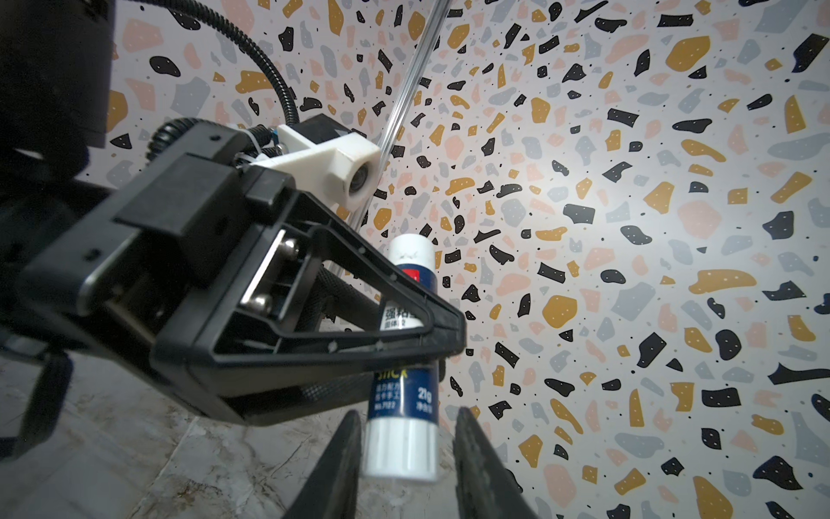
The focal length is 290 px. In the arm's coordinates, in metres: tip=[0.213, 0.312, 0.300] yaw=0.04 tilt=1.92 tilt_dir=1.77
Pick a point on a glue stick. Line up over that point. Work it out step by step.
Glue stick: at (402, 427)
Going straight down, the gripper lands at: (405, 423)
Gap right in the image ≈ -0.001 m
Gap up in the image ≈ -0.003 m
Image right, in the arm's axes = (cos(yaw), sin(yaw)) = (cos(0.04), sin(0.04)) = (0.999, 0.040)
Image up, in the arm's axes = (-sin(yaw), cos(yaw)) = (-0.040, 0.999)
Move = gap right · image right + gap up · image up = -0.001 · (0.999, 0.040) + (-0.003) · (-0.040, 0.999) = (-0.001, -0.003) m
Goal = tip + move = (0.213, 0.312) + (-0.001, -0.003) = (0.212, 0.309) m
Distance to move = √((-0.001)² + (-0.003)²) = 0.003 m
Lined up before moving (within 0.02 m)? 0.003 < 0.02, so yes
